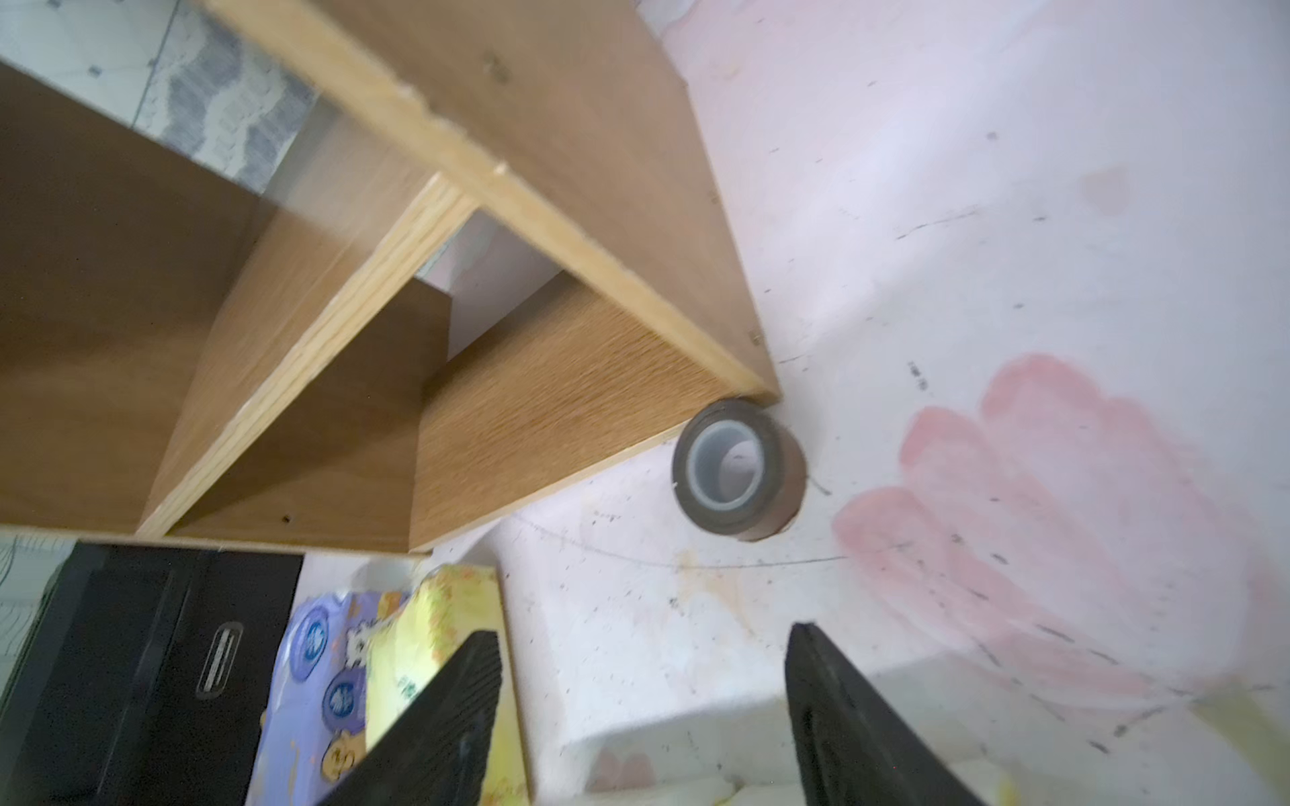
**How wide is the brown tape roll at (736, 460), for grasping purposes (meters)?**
Approximately 0.060 meters.

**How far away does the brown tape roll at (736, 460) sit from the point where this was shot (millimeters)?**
That's 222 millimeters.

